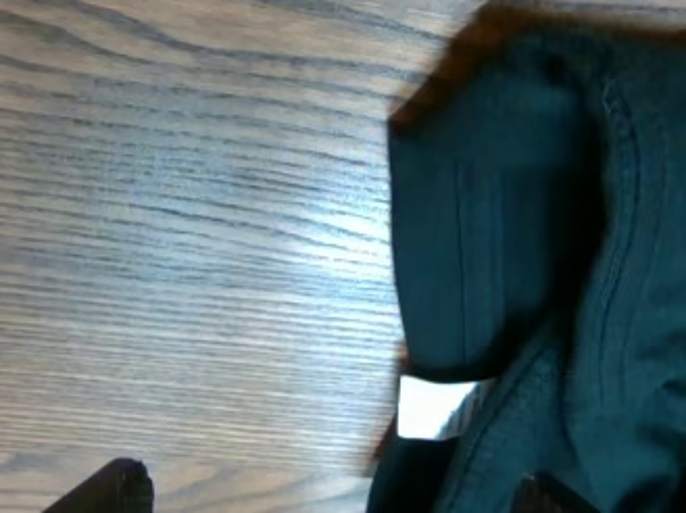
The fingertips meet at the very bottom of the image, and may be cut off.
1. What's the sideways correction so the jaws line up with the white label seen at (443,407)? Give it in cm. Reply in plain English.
To line the gripper up with the white label seen at (443,407), it needs to move 3.3 centimeters to the right.
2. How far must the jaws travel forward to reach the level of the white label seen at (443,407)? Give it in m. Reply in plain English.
Moving straight along its axis, the tool tip reaches the level of the white label seen at (443,407) after 0.093 meters.
